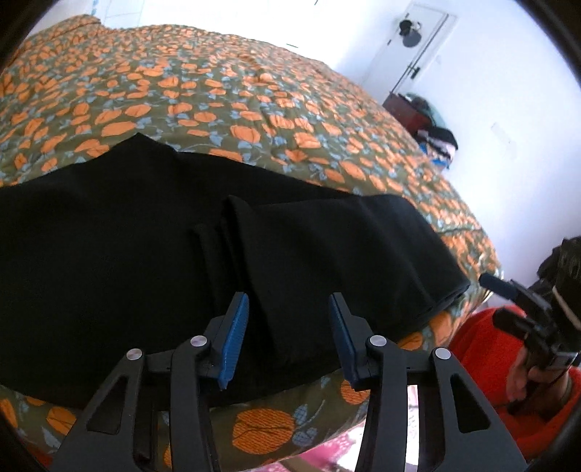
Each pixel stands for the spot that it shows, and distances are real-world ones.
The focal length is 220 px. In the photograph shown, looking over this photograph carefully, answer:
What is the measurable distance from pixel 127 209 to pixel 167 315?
8.9 centimetres

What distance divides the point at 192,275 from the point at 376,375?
4.82 inches

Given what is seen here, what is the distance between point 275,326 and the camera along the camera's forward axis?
126 mm

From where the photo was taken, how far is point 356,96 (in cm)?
74.4

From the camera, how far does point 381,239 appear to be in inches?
7.96

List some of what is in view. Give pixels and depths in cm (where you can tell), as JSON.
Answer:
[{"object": "black pants", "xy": [153, 232], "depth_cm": 14.0}, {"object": "white door", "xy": [420, 47]}]

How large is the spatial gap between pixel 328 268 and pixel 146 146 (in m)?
0.208

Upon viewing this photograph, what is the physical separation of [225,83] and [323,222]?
1.269ft

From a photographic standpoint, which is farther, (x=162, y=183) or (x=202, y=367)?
(x=162, y=183)

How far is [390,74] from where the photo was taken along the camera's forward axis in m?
1.717

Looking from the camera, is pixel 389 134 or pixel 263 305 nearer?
pixel 263 305

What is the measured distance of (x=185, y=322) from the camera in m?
0.120

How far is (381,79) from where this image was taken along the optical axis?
184.3cm

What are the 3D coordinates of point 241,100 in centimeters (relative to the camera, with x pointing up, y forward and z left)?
(25.6, 34.1, 8.0)

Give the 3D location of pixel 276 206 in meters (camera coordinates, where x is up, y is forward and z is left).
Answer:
(0.029, 0.189, 0.008)

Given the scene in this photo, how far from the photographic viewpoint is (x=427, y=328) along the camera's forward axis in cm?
17.9

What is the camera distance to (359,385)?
0.064 metres

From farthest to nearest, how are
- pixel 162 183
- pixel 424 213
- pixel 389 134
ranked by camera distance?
pixel 389 134
pixel 424 213
pixel 162 183
